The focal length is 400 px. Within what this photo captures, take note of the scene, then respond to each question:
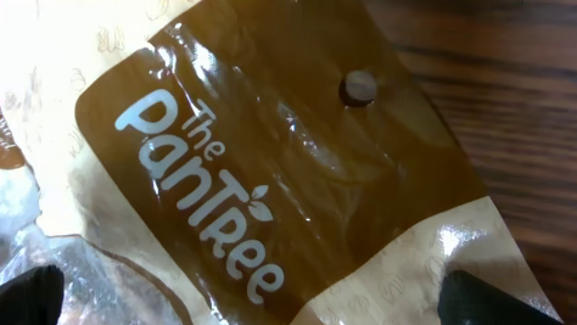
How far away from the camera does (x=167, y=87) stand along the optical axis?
8.9cm

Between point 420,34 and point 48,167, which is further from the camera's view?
point 48,167

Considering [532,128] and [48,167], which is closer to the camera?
[532,128]

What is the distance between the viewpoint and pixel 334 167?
92 millimetres

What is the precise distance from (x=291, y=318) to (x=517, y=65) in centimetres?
7.7

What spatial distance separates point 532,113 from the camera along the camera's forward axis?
0.081 meters

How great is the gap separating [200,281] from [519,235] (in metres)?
0.076

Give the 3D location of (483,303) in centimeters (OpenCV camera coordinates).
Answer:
(3.8, 2.8, 8.3)

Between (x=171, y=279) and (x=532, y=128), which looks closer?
(x=532, y=128)

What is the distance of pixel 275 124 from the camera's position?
0.301 feet

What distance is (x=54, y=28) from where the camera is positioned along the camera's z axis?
92mm

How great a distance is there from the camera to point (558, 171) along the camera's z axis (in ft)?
0.275

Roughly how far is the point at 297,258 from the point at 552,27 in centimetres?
7.1

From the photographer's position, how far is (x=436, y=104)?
86 mm

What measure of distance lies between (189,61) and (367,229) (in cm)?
5.7

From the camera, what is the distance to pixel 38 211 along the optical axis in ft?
0.383

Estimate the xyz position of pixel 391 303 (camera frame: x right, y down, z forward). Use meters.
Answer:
(0.025, 0.034, 0.099)

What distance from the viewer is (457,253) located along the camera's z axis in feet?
0.309

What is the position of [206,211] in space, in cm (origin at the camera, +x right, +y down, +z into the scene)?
(-2.0, 1.2, 9.5)

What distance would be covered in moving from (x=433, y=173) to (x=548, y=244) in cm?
2.8
